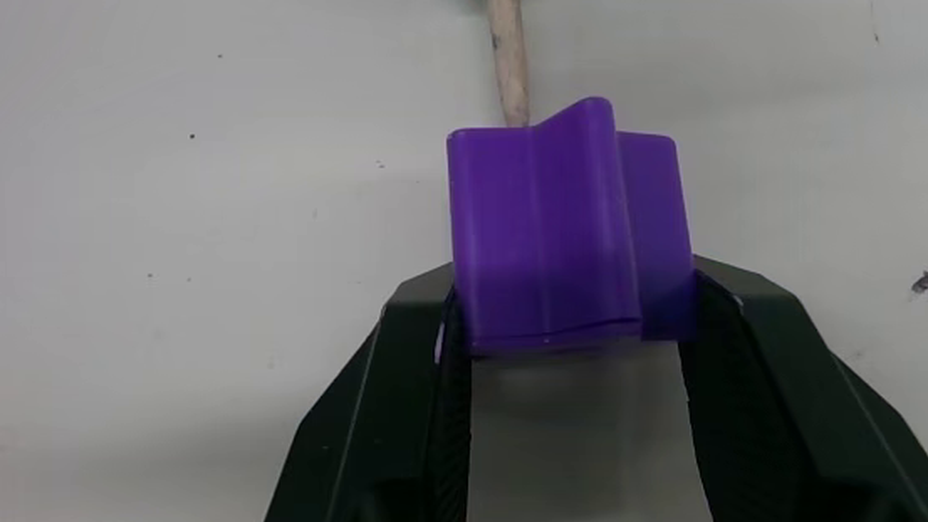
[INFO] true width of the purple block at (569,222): 3.1 cm
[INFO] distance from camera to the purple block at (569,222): 7.9 cm
